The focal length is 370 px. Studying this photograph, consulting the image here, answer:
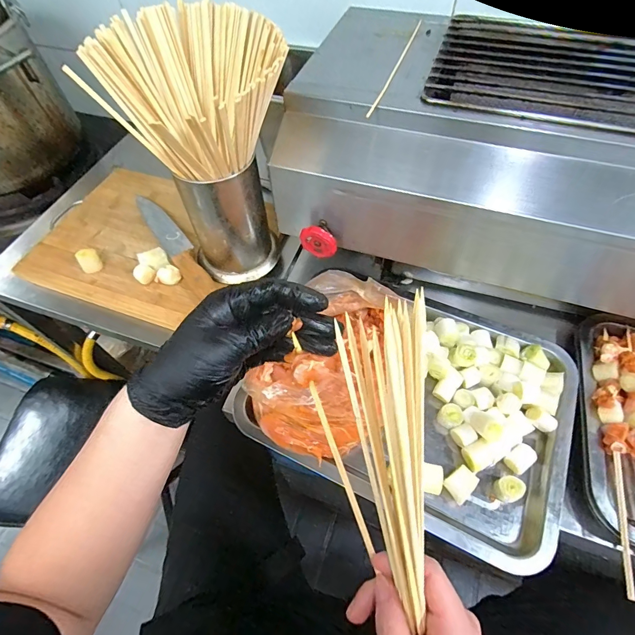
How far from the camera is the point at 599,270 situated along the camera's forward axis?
18.84 inches

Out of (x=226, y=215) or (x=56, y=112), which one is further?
(x=56, y=112)

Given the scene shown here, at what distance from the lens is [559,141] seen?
0.35 m

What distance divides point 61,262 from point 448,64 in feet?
1.88

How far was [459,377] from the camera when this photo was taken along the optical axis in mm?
437

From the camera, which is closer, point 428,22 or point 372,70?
point 372,70

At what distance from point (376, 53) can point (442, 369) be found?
1.261ft

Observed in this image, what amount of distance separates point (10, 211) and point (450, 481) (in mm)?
881

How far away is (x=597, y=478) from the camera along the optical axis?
0.37m

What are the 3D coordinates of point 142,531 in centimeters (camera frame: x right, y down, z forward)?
(-16.2, 19.8, 34.3)

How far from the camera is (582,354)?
1.461 feet

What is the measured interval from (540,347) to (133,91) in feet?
1.73

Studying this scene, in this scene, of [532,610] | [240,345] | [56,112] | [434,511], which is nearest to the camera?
[240,345]

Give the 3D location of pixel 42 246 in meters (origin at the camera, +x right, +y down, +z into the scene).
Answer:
(-0.425, -0.110, 0.573)

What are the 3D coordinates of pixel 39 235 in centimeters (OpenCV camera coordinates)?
(-45.2, -13.3, 60.1)

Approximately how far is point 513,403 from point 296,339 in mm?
273

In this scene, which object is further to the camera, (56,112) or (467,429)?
(56,112)

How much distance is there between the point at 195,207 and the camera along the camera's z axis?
44.5cm

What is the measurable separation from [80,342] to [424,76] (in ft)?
2.52

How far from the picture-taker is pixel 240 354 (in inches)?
11.01

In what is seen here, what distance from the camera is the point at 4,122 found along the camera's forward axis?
0.62m

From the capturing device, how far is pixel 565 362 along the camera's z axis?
439 millimetres

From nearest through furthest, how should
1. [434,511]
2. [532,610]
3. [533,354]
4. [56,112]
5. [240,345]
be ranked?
[240,345]
[434,511]
[533,354]
[532,610]
[56,112]
